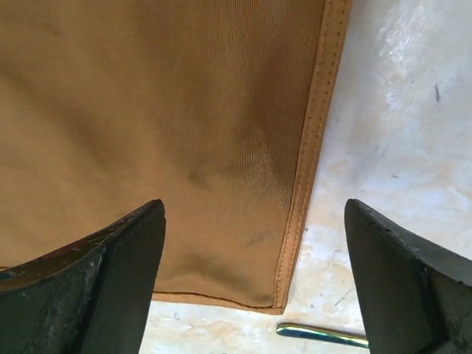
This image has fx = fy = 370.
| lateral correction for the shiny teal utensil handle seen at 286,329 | Right |
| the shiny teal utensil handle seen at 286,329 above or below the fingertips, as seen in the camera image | Below |
